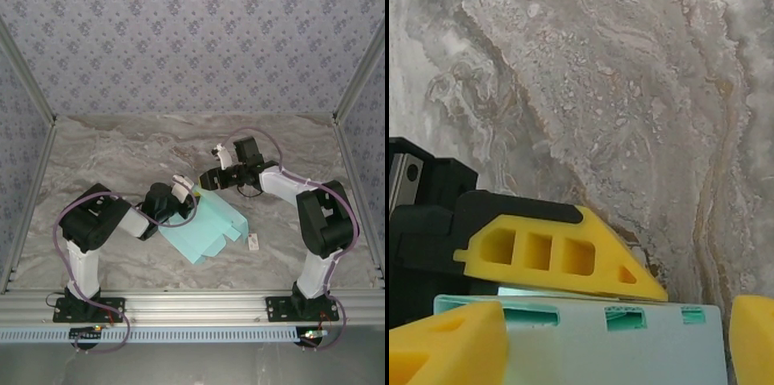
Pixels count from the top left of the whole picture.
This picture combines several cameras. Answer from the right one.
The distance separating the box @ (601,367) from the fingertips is 2.6 cm.
